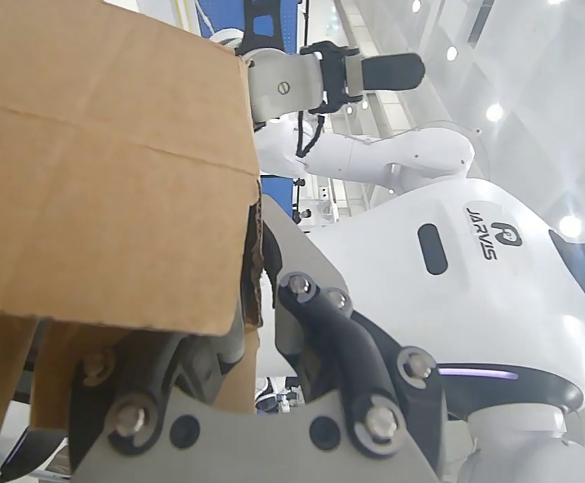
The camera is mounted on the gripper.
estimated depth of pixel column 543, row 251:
15.4 inches.
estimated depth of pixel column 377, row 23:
232.5 inches.
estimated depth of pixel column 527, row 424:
14.2 inches.
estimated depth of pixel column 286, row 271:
3.8 inches.
